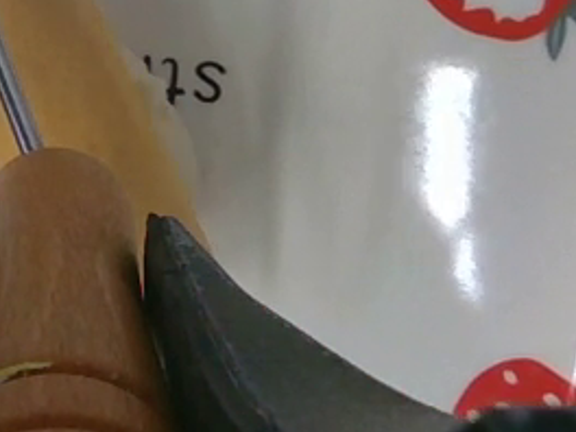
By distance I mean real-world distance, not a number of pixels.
Distance from the point at (29, 332) to the point at (22, 105)?
97 mm
Please report the distance between the lens and the point at (22, 105).
194 mm
What is the distance between the camera and the point at (437, 199)?
259 mm
For this image, is the camera closer to the point at (18, 20) or not, when compared with the point at (97, 302)? Answer yes or no.
No
distance from the point at (18, 20) to the point at (193, 169)?
73 mm
distance from camera to the point at (193, 169)?
259 mm
Quick one: the point at (29, 332) or the point at (97, 33), which is farther out from the camera?
The point at (97, 33)
